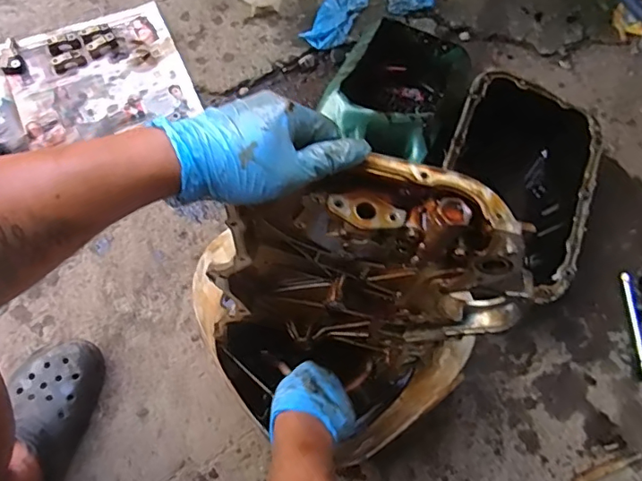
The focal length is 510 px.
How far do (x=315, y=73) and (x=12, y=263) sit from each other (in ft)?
2.531

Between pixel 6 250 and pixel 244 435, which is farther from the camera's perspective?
pixel 244 435

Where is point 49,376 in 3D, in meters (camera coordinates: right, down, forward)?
(-0.343, 0.172, 0.620)

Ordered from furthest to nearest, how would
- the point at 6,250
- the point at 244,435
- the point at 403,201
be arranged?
the point at 244,435, the point at 403,201, the point at 6,250

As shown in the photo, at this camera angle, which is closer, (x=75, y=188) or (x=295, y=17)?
(x=75, y=188)

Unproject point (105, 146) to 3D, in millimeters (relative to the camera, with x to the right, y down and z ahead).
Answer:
(-128, -55, 288)

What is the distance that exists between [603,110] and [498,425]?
61.0cm

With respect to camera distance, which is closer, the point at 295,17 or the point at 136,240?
the point at 136,240

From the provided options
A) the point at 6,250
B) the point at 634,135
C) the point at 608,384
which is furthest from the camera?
the point at 634,135

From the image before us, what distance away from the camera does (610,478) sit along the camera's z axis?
0.721m

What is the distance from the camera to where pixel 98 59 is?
86.1 centimetres

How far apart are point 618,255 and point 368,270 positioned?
53.3 centimetres

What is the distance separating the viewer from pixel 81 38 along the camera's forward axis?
0.862 metres

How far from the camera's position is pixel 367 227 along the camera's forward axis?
0.371 meters

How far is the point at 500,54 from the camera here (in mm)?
995

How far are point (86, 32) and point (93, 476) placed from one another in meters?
0.721

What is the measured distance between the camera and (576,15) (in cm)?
101.4

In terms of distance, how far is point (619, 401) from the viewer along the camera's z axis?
0.746 m

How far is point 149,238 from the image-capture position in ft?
2.502

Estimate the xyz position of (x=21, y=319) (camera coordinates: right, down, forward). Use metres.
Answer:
(-0.424, 0.111, 0.687)

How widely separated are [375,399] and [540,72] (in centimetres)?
68.5

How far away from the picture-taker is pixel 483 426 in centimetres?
71.1

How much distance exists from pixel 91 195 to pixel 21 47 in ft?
2.508
